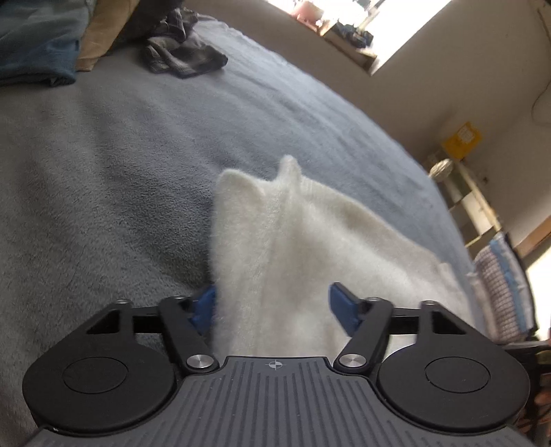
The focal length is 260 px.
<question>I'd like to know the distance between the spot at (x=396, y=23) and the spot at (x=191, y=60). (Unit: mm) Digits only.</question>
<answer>1750</answer>
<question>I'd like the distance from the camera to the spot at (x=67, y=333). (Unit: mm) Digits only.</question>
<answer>87</answer>
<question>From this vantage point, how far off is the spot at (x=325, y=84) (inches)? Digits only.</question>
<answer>53.2</answer>
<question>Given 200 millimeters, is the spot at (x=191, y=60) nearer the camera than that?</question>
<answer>No</answer>
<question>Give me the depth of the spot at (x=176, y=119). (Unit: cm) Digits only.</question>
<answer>22.9</answer>
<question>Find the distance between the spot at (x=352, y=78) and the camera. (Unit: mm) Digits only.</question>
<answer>1325</answer>
